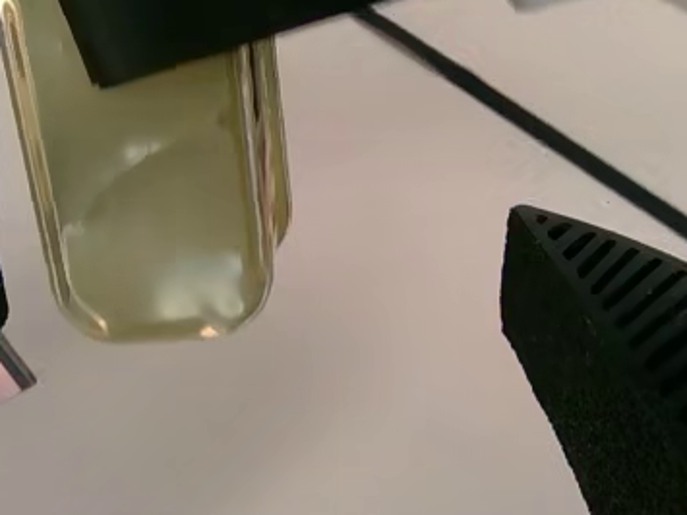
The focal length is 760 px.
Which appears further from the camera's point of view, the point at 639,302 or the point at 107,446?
the point at 107,446

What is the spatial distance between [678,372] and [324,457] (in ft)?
0.865

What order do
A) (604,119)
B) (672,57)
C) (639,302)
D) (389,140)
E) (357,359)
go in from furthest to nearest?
(672,57), (604,119), (389,140), (357,359), (639,302)

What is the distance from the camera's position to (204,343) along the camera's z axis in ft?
1.197

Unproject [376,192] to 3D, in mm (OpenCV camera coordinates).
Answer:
(20, -40, 469)

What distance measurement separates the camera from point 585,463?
0.102 meters

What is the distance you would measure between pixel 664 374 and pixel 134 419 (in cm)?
28.0

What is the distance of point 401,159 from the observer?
498 millimetres

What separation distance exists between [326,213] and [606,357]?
357 millimetres

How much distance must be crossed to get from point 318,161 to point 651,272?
0.386 m

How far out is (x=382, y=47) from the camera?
1.947 ft

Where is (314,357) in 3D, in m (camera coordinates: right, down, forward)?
(-0.015, 0.048, 0.372)

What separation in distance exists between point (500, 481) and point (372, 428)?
61 mm

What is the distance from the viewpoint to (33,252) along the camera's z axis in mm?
382

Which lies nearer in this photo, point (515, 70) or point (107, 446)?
point (107, 446)

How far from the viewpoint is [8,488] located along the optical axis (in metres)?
0.299

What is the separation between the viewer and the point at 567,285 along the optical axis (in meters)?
0.104

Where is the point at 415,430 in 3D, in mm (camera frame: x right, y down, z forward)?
(33, 79, 355)

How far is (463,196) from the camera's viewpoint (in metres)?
0.482

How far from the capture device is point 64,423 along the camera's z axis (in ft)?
1.059

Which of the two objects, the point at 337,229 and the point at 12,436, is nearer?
the point at 12,436

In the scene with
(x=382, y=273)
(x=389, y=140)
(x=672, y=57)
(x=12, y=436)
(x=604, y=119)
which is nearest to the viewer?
(x=12, y=436)

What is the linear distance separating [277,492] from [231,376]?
0.061m
